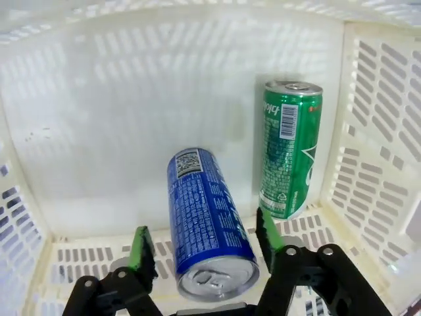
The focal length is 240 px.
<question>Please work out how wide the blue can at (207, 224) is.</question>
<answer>About 4.8 cm.</answer>
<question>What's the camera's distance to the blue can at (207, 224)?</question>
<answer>About 14.3 cm.</answer>
